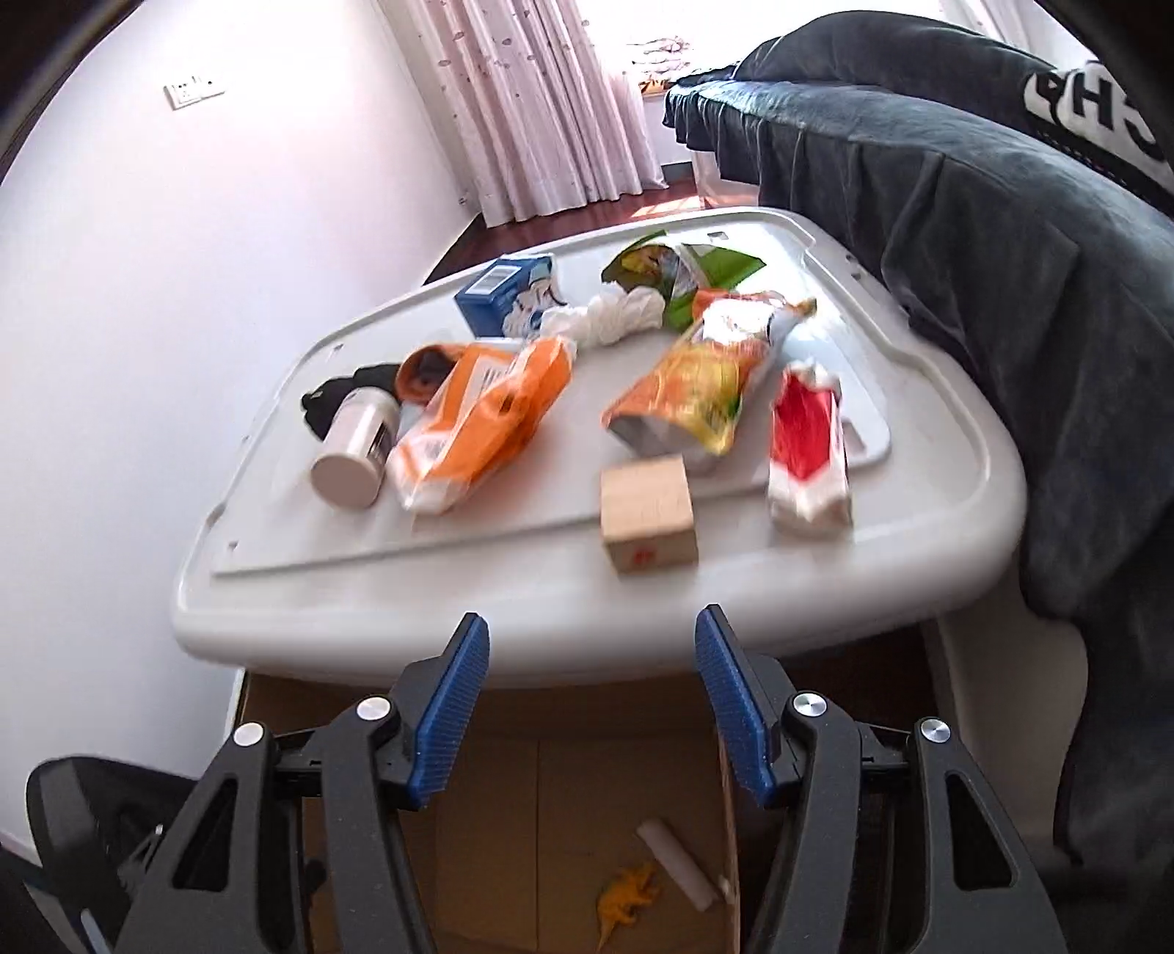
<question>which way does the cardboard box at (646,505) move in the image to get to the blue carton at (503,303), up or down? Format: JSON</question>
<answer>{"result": "up"}</answer>
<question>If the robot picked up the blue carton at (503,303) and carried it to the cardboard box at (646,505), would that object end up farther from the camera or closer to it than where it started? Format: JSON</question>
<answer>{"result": "closer"}</answer>
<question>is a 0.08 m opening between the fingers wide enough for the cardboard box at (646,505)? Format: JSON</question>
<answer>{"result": true}</answer>
